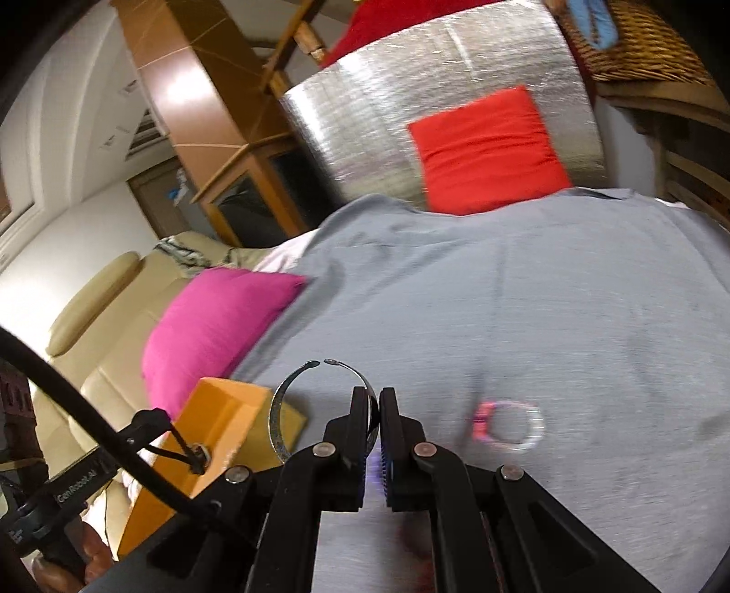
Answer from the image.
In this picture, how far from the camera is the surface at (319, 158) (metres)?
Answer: 0.935 metres
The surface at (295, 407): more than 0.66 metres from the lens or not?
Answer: no
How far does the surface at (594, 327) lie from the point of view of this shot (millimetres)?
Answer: 211 millimetres
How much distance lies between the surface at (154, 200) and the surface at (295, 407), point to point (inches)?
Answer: 193.8 inches
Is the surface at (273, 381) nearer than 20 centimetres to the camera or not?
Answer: no
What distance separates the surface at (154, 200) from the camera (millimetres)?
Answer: 3250 millimetres
